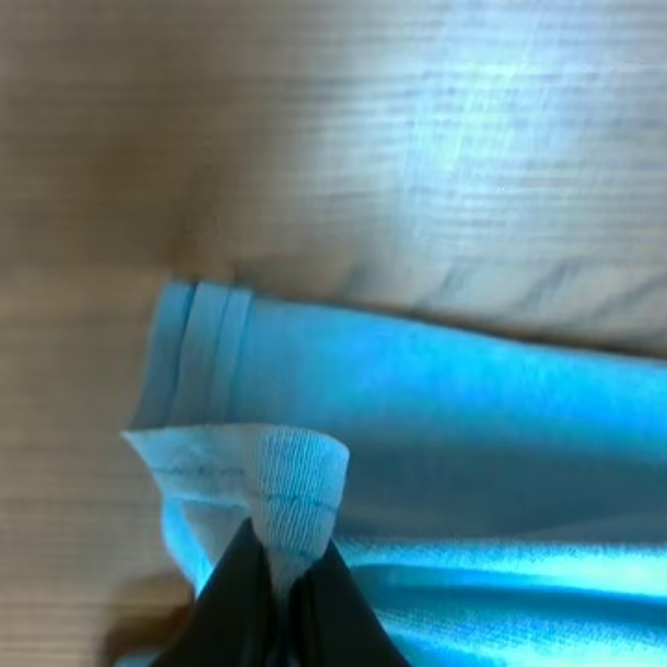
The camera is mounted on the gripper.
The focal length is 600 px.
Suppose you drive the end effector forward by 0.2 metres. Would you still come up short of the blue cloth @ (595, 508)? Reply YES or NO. NO.
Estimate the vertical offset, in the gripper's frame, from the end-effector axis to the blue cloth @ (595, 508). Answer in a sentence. The up/down move of the end effector in its own frame that lines it up with the blue cloth @ (595, 508) is 0.061 metres down.
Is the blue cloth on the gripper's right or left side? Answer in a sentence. The side of the gripper that the blue cloth is on is the right.
